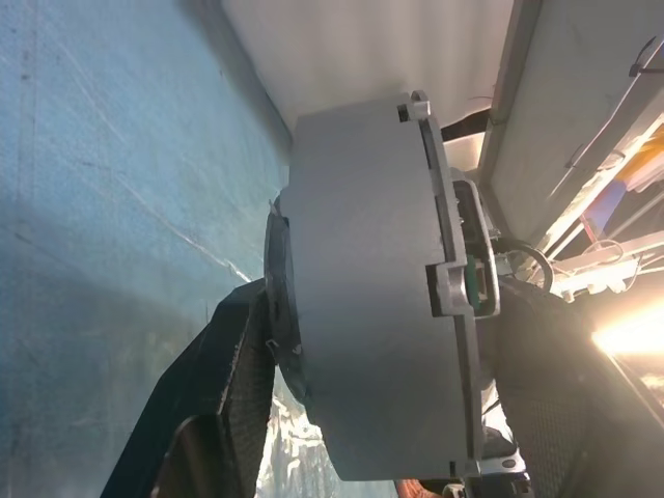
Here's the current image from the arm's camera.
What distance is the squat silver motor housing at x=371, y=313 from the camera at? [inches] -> ~3.0 in
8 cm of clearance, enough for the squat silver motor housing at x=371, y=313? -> yes
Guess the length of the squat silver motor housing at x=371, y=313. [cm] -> ~8.6 cm
